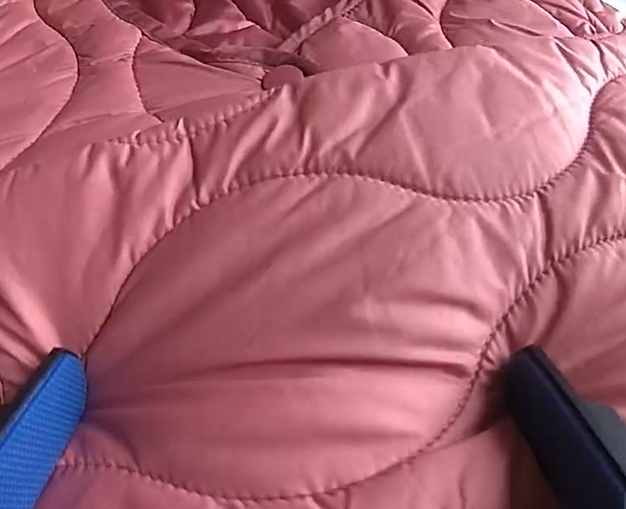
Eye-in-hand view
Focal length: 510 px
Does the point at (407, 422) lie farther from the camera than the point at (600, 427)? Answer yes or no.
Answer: Yes.
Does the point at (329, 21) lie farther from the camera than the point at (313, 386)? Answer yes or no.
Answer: Yes.
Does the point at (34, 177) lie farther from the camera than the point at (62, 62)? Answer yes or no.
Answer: No.
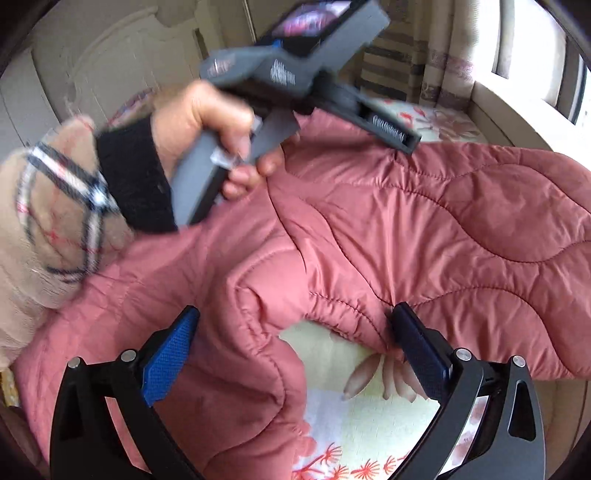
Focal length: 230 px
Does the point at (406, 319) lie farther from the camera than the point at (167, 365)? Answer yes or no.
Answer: Yes.
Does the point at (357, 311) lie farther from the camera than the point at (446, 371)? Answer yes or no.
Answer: Yes.
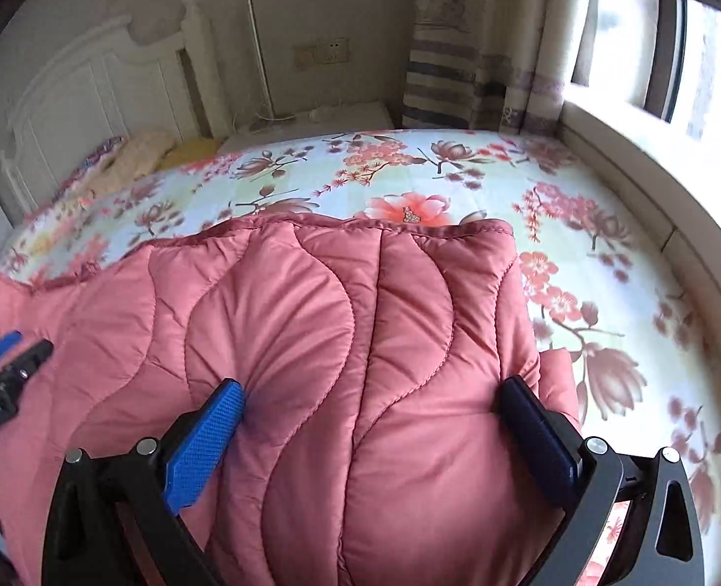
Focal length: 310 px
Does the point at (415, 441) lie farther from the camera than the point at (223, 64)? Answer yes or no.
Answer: No.
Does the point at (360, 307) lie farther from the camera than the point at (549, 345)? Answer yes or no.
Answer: No.
